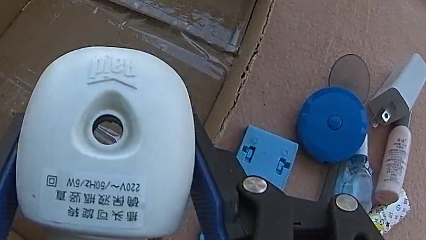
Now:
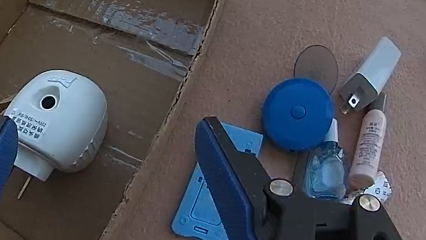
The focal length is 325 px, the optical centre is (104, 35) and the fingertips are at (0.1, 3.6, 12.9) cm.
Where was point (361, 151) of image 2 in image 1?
[389, 167]
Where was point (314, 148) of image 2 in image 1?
[346, 161]
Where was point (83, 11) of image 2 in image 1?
out of view
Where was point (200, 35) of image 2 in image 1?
[238, 31]
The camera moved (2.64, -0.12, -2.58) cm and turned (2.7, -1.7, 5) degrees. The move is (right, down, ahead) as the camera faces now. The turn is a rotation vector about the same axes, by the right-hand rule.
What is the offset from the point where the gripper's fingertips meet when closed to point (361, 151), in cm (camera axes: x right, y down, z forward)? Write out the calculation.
Same point in image 1: (389, 167)
Lens distortion: too large to triangulate
Depth by eye: about 15.0 cm
Right of the camera: about 16.6 cm
Down from the camera: about 7.5 cm
Offset = (right, down, depth) - fingertips = (16.6, 7.5, 15.0) - (0.1, 3.6, 12.9) = (16.5, 3.9, 2.1) cm
Between the fingers? no
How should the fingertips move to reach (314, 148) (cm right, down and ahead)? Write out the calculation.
Same point in image 1: (346, 161)
Lens distortion: too large to triangulate
Depth by eye: about 16.7 cm
Right of the camera: about 13.5 cm
Down from the camera: about 7.3 cm
Offset = (right, down, depth) - fingertips = (13.5, 7.3, 16.7) - (0.1, 3.6, 12.9) = (13.4, 3.7, 3.8) cm
Between the fingers? no
